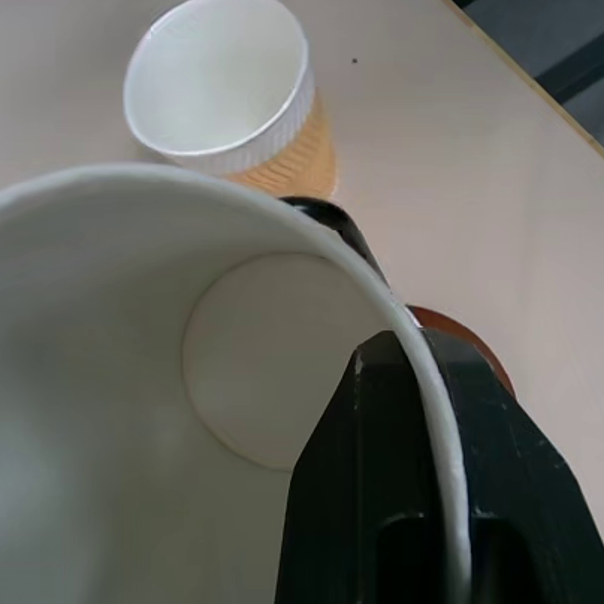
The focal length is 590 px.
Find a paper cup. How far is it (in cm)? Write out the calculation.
Location: (220, 96)
Edges: (124, 93), (317, 93)
Apparent size = 317 - 124 = 193 px
Real size ≈ 7.4 cm
Distance = focal length · real size / apparent size = 590 · 7.4 / 193 = 22.6 cm
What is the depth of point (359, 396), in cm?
6.7
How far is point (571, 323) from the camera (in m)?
0.243
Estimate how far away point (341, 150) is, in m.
0.287
